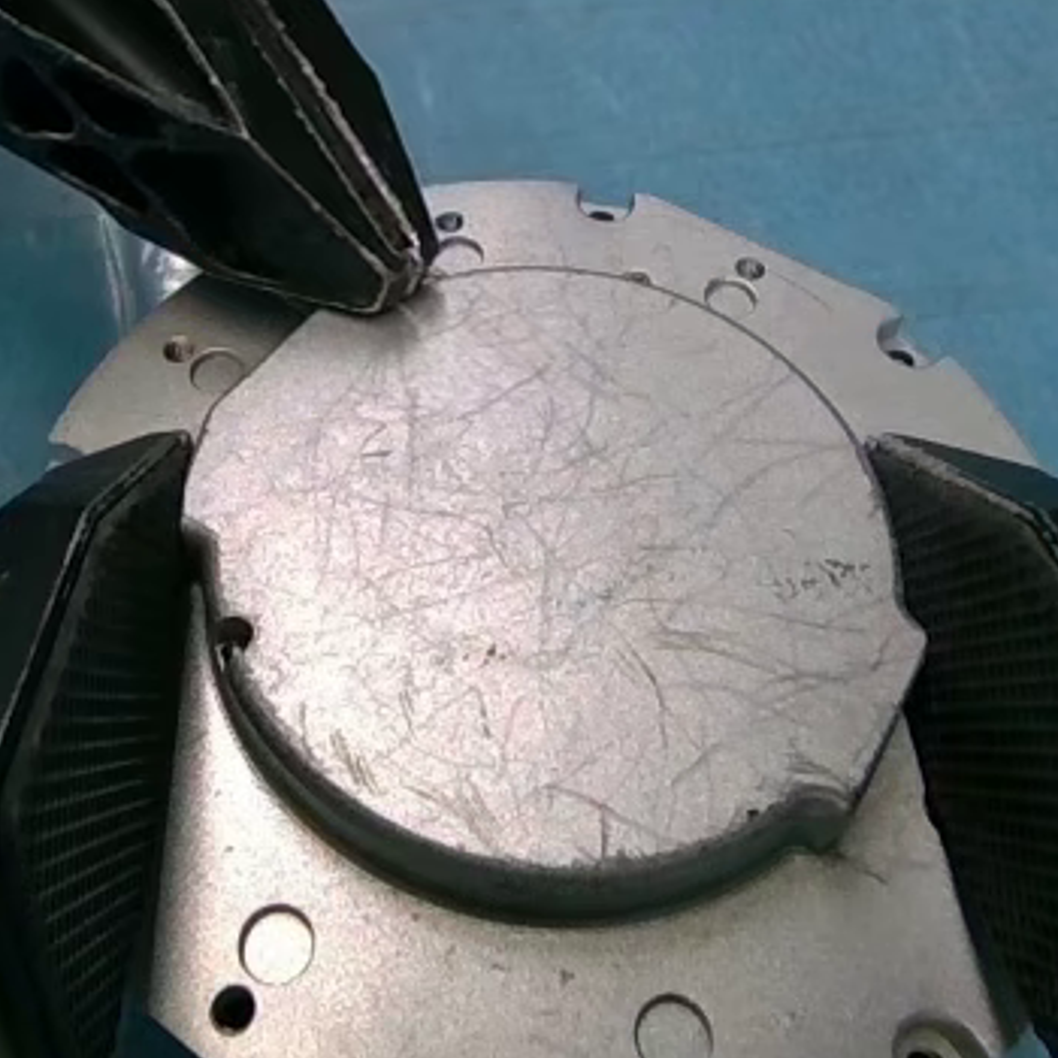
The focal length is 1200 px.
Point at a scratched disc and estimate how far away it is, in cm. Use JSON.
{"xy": [566, 642], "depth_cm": 8.6}
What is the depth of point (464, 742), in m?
0.081
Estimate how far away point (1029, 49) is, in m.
0.211
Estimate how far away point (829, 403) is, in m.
0.101
